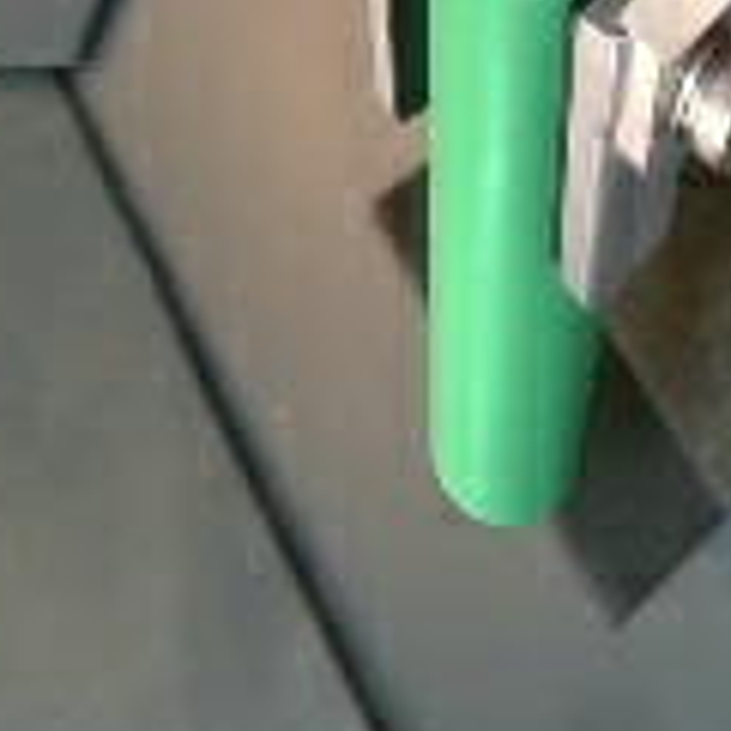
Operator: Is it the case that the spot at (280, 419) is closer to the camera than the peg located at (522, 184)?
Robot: No.
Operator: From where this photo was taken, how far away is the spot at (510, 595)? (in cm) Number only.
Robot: 31.7
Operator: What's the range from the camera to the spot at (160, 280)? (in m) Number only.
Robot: 0.420
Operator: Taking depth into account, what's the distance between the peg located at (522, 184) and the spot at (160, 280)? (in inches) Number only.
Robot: 12.2
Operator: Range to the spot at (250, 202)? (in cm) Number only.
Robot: 38.0
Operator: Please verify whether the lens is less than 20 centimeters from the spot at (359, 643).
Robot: No.
